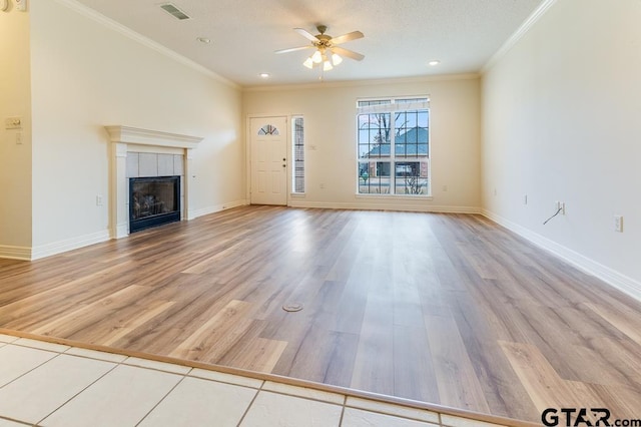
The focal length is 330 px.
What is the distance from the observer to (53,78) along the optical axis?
3.41 m

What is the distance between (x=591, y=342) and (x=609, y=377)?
0.33 m

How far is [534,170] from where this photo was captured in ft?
13.1

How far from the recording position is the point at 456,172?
6.66 meters

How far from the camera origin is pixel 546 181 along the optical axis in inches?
144

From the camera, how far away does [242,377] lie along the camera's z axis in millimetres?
1377

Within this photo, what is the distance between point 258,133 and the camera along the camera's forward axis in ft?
25.0

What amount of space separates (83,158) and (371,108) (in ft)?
17.1

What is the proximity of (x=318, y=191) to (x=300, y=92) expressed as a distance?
222cm

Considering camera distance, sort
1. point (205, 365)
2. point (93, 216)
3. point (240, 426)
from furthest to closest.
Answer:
point (93, 216)
point (205, 365)
point (240, 426)

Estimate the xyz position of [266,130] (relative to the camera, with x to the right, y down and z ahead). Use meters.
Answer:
(-1.23, -1.89, 7.59)

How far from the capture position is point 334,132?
284 inches

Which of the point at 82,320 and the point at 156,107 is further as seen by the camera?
the point at 156,107

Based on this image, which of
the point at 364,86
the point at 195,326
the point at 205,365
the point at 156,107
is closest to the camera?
the point at 205,365

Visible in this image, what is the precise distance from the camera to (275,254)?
3.40m

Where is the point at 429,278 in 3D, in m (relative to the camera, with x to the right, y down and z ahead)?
(0.87, 0.52, 2.64)

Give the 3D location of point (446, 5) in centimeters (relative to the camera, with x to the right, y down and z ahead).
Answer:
(141, -234, 373)

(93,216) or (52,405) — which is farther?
(93,216)

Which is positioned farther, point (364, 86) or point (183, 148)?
point (364, 86)

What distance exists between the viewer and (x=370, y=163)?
723cm

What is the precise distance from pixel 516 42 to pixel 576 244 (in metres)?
3.02

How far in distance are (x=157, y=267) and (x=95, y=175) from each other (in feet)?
6.01

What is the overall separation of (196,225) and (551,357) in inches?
187
